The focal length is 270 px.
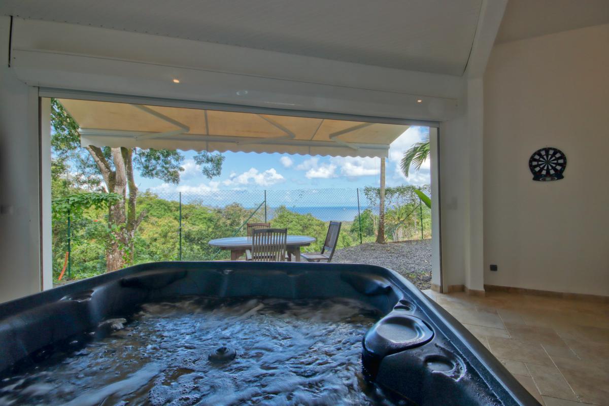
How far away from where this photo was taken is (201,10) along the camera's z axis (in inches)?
94.0

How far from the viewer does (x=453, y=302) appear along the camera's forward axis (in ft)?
10.0

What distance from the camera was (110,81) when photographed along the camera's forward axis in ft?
7.79

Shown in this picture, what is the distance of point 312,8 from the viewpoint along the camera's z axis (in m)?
2.47

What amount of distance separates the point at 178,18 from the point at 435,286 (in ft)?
13.2

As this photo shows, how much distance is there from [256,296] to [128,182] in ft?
15.7

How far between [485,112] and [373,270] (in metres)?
2.63

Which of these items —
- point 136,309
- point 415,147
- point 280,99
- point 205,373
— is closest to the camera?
point 205,373

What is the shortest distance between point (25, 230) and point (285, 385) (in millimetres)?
2585

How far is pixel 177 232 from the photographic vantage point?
17.8 ft

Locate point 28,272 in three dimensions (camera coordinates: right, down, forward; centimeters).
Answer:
(-237, 60, 235)

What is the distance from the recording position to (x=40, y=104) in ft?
7.91

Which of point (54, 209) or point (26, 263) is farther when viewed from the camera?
point (54, 209)

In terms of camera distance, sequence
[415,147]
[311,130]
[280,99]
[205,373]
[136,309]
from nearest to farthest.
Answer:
[205,373]
[136,309]
[280,99]
[311,130]
[415,147]

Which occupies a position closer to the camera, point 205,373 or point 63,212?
point 205,373

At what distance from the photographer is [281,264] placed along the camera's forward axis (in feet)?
8.09

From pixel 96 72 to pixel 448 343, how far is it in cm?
317

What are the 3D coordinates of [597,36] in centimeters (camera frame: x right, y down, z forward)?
(326, -185, 304)

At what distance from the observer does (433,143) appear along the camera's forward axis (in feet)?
11.4

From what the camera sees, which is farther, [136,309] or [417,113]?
[417,113]

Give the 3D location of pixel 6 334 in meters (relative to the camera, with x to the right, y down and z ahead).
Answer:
(-1.48, 0.65, 1.35)

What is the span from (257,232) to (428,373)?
2471 mm

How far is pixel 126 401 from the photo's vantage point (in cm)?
119
